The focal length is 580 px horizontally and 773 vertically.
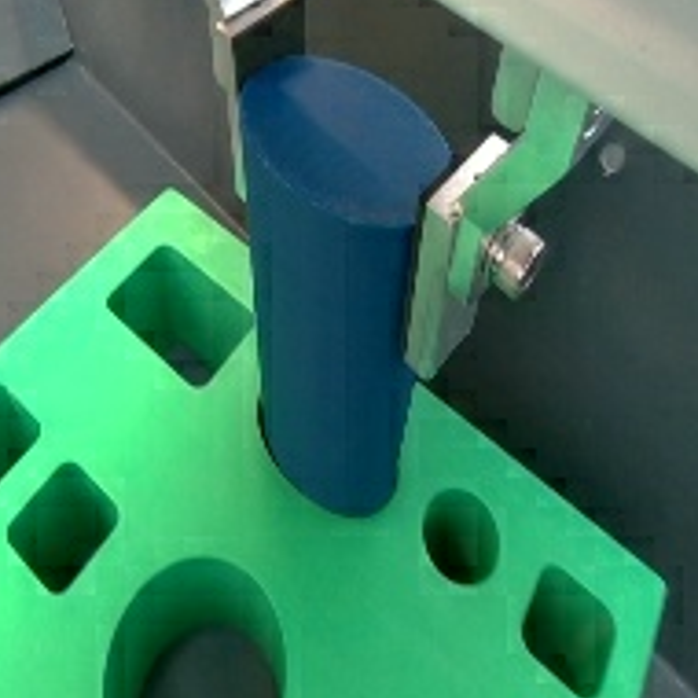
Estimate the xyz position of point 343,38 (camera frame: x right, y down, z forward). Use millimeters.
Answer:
(-3, -101, 249)

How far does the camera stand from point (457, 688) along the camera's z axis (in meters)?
0.172

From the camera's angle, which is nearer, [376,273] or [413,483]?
[376,273]

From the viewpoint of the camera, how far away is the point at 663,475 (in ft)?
0.716

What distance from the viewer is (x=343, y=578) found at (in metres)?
0.183

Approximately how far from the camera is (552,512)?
0.204 meters

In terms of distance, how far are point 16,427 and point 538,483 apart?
0.641ft

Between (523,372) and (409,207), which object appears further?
(523,372)

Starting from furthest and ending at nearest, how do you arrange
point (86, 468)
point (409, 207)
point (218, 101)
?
point (218, 101) → point (86, 468) → point (409, 207)

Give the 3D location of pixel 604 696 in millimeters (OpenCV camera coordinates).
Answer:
(78, 79, 176)

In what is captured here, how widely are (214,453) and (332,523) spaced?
1.77 inches

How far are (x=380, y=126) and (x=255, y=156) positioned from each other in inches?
1.28

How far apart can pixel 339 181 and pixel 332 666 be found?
108 mm

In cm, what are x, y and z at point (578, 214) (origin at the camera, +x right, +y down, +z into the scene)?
(8.3, -3.6, 21.2)

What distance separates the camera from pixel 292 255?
13.5cm

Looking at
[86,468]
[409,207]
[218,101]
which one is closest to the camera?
[409,207]

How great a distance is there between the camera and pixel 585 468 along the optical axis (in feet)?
0.774

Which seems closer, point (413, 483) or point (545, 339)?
point (413, 483)

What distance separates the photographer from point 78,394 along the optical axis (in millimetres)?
201

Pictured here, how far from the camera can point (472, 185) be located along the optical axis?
0.116m

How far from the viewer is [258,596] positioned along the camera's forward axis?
185mm

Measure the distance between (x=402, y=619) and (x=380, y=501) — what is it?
29 mm

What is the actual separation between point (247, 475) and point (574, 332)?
0.427 feet
